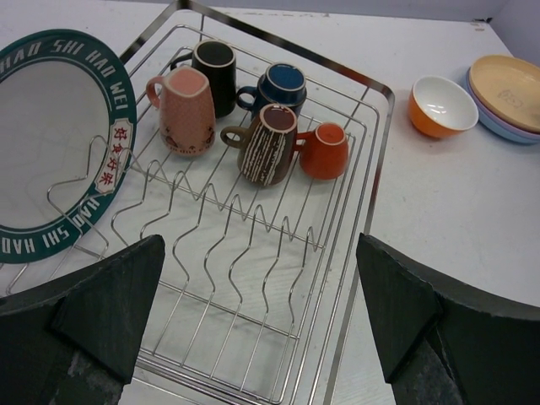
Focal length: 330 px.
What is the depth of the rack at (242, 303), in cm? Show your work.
Real span ≈ 40.8 cm
Opposite edges: (141, 369), (293, 44)
Span in the image = √((293 - 141)² + (369 - 44)²) = 359 px
Distance from the camera = focal length · real span / span in the image = 330 · 40.8 / 359 = 37.5 cm
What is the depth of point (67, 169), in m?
0.315
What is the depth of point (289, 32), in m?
0.605
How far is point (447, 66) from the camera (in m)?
0.673
